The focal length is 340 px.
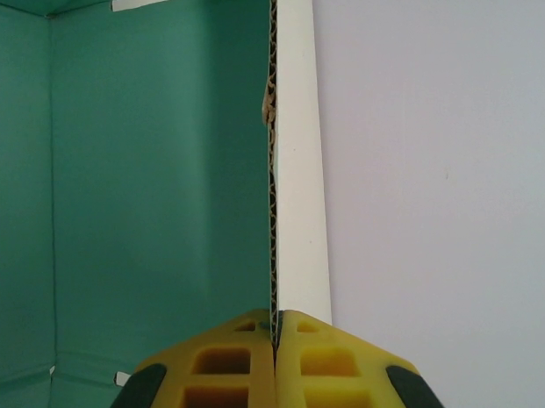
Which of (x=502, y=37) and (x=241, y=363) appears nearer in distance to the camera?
(x=241, y=363)

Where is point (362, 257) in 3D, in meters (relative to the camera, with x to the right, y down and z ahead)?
(0.142, 0.085, 0.544)

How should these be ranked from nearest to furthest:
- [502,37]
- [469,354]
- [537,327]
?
[502,37] < [537,327] < [469,354]

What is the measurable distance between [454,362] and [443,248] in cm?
18.7

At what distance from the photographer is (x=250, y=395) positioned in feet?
0.186

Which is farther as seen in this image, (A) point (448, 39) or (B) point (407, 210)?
(B) point (407, 210)

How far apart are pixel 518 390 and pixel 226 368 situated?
0.599 metres

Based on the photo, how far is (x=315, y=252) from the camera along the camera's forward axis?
48.0 centimetres

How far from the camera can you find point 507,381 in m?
0.492

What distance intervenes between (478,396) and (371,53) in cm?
53.3

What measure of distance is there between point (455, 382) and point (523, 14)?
515 millimetres

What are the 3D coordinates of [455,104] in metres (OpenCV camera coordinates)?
(0.235, -0.128, 0.435)

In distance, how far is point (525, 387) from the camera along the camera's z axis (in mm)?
483

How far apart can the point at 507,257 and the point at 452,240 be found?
0.070 meters

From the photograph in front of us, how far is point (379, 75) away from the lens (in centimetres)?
46.6

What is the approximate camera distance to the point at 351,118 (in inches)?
19.58

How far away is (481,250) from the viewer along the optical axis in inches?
18.27

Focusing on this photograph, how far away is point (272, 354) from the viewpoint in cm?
6.9

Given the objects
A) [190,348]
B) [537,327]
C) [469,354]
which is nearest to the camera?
[190,348]

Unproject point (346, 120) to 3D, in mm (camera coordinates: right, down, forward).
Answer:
(108, -123, 501)

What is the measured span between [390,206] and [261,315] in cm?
45.3

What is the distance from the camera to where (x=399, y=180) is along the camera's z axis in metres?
0.489

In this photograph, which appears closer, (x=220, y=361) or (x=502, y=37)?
(x=220, y=361)
